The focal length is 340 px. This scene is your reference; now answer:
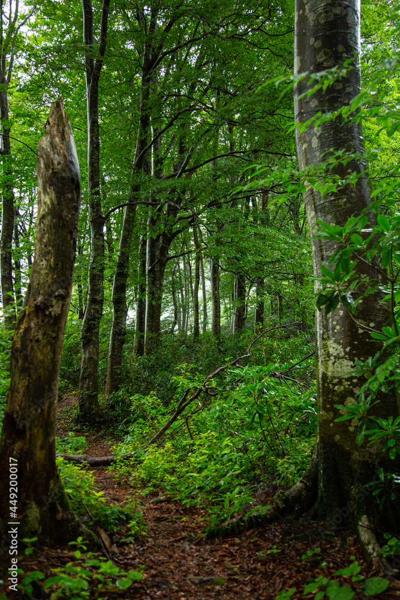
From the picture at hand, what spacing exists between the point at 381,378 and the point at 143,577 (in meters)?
2.37

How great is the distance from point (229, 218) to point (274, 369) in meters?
8.02

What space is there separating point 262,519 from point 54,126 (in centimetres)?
395

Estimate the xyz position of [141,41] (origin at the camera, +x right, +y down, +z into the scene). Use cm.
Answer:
(-181, -797, 1048)

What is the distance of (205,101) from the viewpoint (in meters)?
12.6

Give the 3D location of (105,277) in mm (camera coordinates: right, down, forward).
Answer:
(-4388, -1041, 15719)

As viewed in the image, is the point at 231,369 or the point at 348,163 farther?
the point at 231,369

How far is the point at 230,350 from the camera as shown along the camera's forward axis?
12.9m

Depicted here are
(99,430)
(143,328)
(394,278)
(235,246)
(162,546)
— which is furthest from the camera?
(143,328)

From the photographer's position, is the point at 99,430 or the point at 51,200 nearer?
the point at 51,200

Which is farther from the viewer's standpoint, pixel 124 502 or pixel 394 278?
pixel 124 502

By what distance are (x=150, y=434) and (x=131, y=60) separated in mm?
11849

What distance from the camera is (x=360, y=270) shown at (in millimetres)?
2797

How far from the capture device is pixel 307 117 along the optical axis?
317 centimetres

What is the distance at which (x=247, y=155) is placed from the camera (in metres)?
11.4

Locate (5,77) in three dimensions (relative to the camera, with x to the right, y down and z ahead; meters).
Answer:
(-7.48, -8.57, 13.06)

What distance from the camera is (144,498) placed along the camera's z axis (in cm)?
443

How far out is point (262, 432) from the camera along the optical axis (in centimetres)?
378

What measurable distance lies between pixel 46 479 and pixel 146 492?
80.6 inches

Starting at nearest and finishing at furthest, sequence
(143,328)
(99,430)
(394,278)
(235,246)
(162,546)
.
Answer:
(394,278) < (162,546) < (99,430) < (235,246) < (143,328)

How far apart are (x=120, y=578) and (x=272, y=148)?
37.1 feet

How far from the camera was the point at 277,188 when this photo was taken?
1179 centimetres

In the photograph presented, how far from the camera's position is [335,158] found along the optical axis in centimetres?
285
